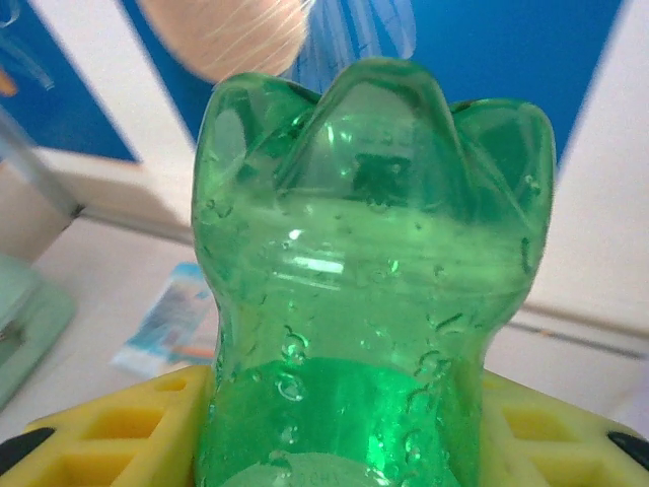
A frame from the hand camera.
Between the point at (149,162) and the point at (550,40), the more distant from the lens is the point at (149,162).
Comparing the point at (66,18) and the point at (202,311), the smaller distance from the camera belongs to the point at (66,18).
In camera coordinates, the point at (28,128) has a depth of 64.5 centimeters.
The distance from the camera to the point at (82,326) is 58.8 centimeters.
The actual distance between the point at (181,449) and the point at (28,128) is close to 76.7 centimeters.
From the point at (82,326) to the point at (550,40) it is 65.7 centimeters.
